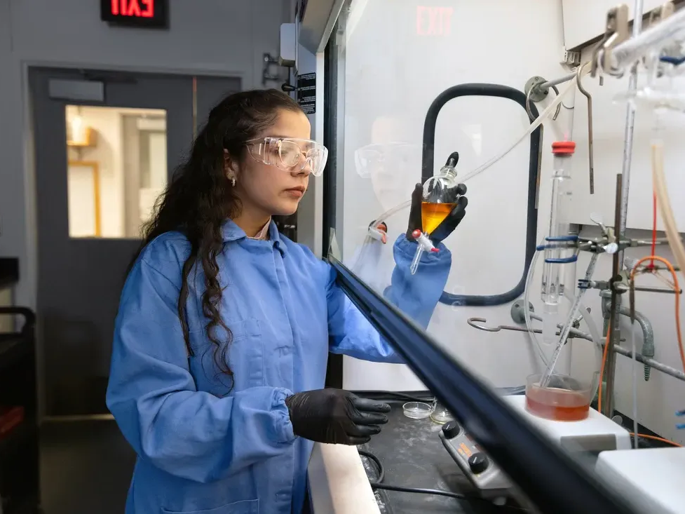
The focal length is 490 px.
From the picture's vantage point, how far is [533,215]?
118cm

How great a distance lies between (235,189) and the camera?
107cm

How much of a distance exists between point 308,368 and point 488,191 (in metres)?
0.66

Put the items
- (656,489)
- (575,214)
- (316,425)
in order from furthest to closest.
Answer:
(575,214), (316,425), (656,489)

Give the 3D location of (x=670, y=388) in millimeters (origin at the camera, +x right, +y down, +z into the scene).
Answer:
(435, 175, 639)

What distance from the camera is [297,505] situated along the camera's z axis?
3.45 feet

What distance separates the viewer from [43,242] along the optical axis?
8.85ft

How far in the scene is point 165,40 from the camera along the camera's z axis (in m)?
2.61

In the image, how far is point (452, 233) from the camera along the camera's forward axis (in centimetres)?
125

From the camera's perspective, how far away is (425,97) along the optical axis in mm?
1291

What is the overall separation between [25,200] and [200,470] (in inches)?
93.3

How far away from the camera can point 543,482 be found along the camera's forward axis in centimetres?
34

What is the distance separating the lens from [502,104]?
123 cm

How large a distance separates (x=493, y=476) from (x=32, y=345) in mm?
2263

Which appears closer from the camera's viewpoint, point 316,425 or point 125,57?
point 316,425

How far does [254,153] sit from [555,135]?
66cm

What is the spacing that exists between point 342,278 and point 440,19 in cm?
71

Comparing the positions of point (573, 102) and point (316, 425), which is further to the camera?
point (573, 102)

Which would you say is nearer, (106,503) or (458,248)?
(458,248)

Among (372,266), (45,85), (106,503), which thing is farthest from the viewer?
(45,85)

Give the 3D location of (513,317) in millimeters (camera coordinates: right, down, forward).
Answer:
(442, 156, 1253)

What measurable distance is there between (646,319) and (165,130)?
262 centimetres

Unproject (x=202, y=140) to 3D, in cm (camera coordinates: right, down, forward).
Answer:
(-33, -27, 114)
